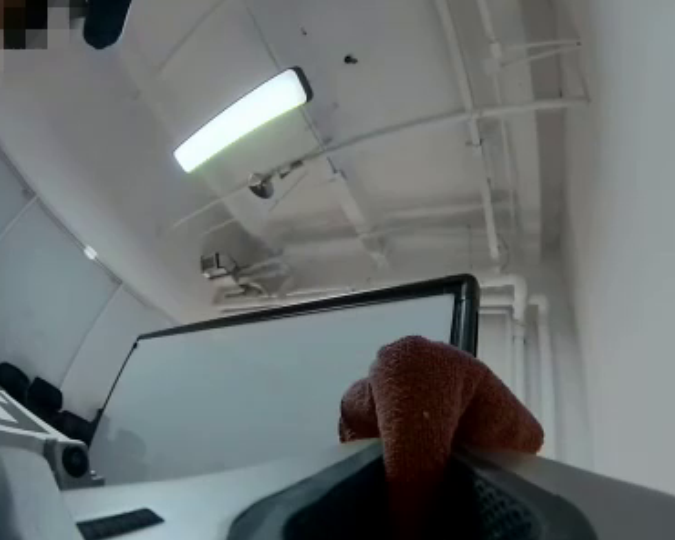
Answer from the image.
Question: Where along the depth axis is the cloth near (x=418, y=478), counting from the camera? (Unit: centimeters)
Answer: about 6.8 centimeters

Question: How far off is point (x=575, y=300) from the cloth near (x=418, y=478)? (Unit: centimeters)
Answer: about 207.4 centimeters

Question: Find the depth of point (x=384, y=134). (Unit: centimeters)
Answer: about 137.8 centimeters

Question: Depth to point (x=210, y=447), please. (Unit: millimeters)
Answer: about 304 millimeters

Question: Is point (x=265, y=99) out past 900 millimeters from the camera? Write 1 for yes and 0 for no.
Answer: 1

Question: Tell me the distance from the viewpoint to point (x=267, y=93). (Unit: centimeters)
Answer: about 135.9 centimeters

